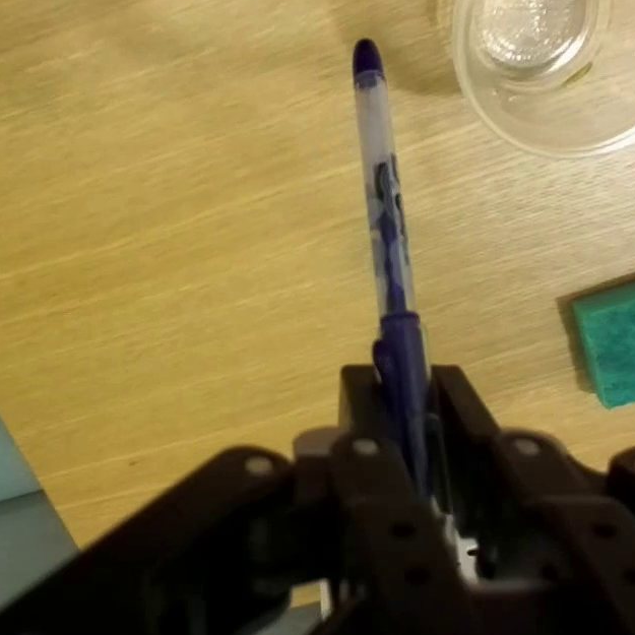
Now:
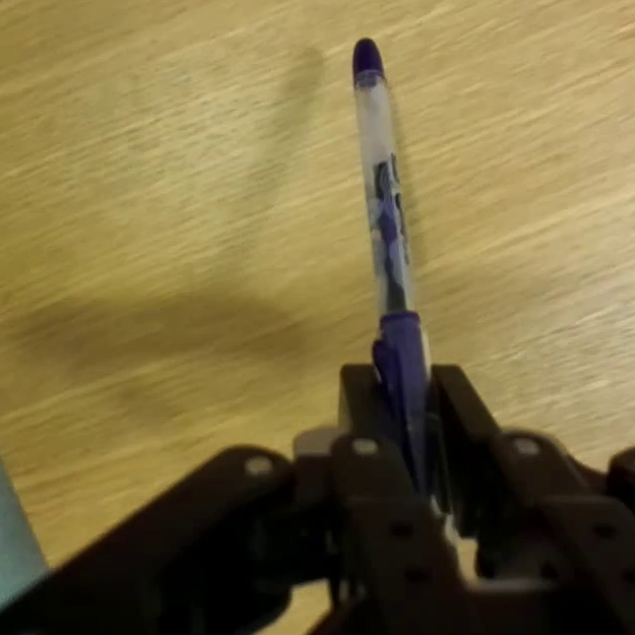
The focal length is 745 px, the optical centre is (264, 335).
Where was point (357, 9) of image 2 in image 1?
[151, 46]
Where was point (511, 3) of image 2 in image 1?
[249, 50]
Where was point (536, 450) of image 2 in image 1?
on the gripper
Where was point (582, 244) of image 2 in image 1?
[293, 201]
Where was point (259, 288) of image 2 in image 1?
[98, 220]
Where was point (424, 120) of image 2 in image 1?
[196, 121]
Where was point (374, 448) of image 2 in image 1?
on the gripper
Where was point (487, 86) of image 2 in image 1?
[235, 102]
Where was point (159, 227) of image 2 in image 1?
[31, 179]
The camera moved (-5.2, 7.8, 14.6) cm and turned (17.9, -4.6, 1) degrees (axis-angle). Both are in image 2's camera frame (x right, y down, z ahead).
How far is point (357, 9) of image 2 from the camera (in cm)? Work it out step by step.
In image 1: (151, 46)
Lens distortion: small
With the camera's turn undone = (151, 46) rotated by (-17.9, 4.6, -1) degrees = (215, 295)
Shift in y = 295 - 9 = 286 px
Pixels from centre = 295 - 335 = -40 px
Depth = (focal length × move down - pixels from centre × move ahead) / shift = (745 × 7.8 - (-40) × 14.6) / 286 = (5811 - (-584)) / 286 = 6395 / 286 = 22.4 cm
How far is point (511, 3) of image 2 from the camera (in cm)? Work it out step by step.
In image 1: (249, 50)
Lens distortion: small
With the camera's turn undone = (249, 50) rotated by (-17.9, 4.6, -1) degrees = (306, 295)
Shift in y = 295 - 3 = 292 px
Pixels from centre = 295 - 335 = -40 px
Depth = (focal length × move down - pixels from centre × move ahead) / shift = (745 × 7.8 - (-40) × 14.6) / 292 = (5811 - (-584)) / 292 = 6395 / 292 = 21.9 cm
